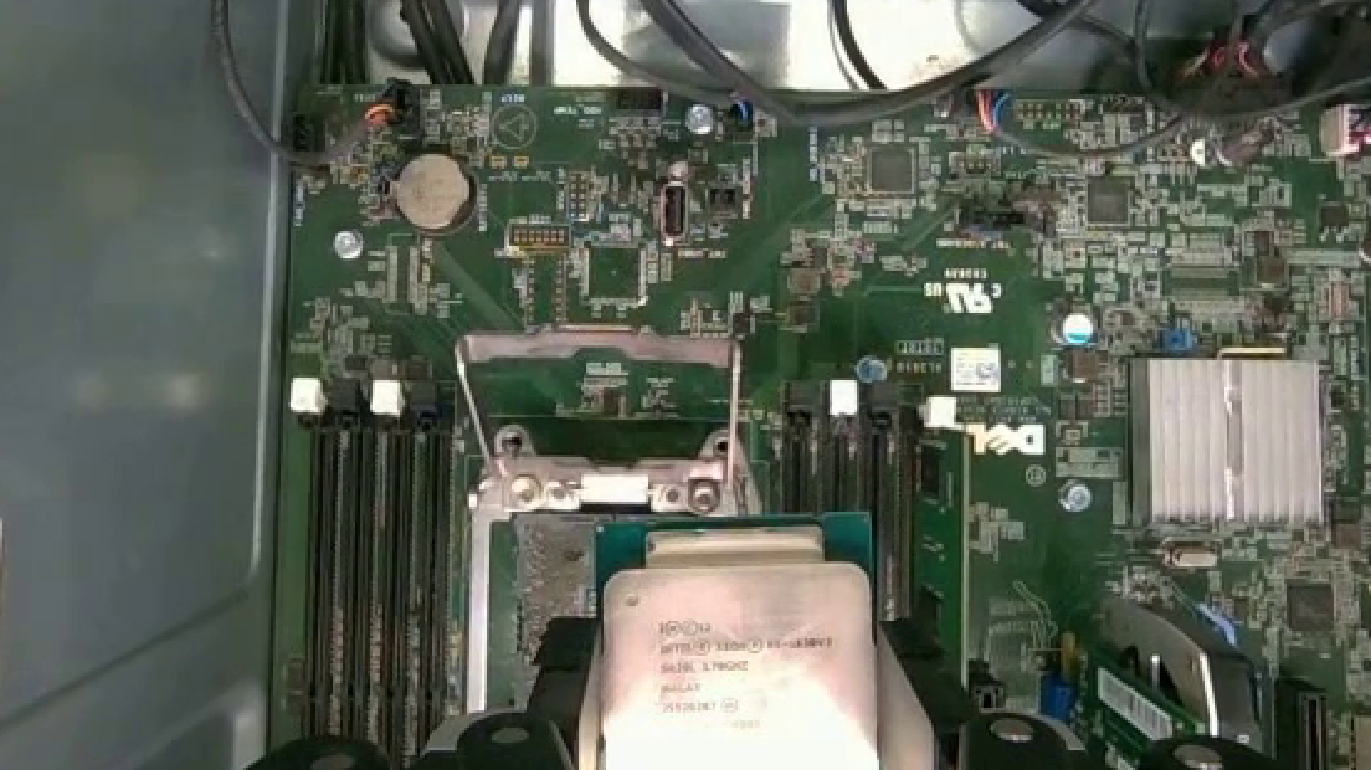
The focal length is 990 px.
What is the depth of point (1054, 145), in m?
0.265
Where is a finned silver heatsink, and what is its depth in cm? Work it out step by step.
Location: (1225, 443)
Edges: (1133, 440), (1320, 440)
Apparent span = 1320 - 1133 = 187 px
Physical span ≈ 4.6 cm
Distance = focal length · physical span / apparent span = 990 · 4.6 / 187 = 24.4 cm
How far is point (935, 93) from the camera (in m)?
0.259
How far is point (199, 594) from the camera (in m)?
0.226
